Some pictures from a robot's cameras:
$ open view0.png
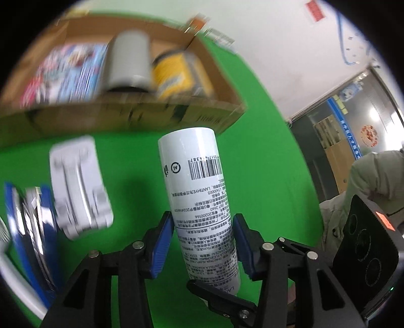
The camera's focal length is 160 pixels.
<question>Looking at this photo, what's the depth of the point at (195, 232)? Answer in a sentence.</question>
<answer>The camera is 0.101m from the point at (195, 232).</answer>
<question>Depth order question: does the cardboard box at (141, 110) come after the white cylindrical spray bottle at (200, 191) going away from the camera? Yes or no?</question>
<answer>yes</answer>
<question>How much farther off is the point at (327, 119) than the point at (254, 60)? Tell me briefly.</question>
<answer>0.668m.</answer>
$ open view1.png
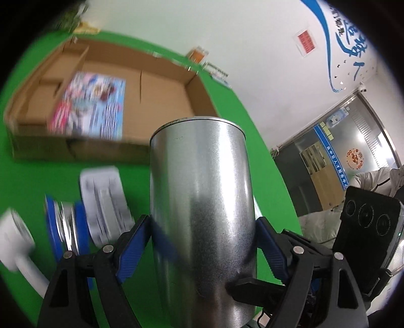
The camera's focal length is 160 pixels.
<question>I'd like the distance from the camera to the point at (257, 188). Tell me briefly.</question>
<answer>Close to 0.478m.</answer>
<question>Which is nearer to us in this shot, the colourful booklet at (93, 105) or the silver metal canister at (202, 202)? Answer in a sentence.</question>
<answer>That would be the silver metal canister.</answer>
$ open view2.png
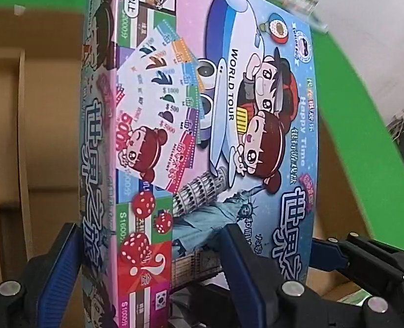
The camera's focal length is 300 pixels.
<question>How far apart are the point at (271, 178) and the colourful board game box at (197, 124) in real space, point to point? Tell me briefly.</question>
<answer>Estimated: 0.045m.</answer>
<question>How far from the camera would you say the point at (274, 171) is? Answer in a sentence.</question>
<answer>It's about 0.133m away.</answer>
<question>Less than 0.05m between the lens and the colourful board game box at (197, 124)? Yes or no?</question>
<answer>no</answer>
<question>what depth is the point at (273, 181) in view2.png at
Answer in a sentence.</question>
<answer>It's about 0.132m away.</answer>
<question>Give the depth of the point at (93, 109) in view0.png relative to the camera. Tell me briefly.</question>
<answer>About 0.118m from the camera.</answer>
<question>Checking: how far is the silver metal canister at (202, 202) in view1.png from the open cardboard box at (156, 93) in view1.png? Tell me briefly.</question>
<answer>Roughly 0.395m.</answer>
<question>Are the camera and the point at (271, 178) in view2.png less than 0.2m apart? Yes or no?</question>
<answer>yes</answer>
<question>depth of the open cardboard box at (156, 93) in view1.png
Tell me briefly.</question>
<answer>Depth: 0.378m.</answer>
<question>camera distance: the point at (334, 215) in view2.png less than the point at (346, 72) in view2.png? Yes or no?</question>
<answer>yes</answer>
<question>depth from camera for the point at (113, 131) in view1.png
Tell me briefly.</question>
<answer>Estimated at 0.211m.</answer>
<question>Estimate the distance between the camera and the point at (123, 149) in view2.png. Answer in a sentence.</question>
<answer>That's 0.089m.</answer>
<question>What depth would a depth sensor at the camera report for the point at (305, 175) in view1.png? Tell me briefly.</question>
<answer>Roughly 2.021m.</answer>
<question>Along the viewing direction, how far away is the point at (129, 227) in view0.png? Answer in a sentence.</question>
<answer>The camera is 0.156m from the point at (129, 227) in view0.png.</answer>
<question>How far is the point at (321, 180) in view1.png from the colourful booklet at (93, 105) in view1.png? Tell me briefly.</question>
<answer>Roughly 2.519m.</answer>
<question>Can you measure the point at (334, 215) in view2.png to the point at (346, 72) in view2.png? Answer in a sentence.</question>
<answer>I get 0.523m.</answer>
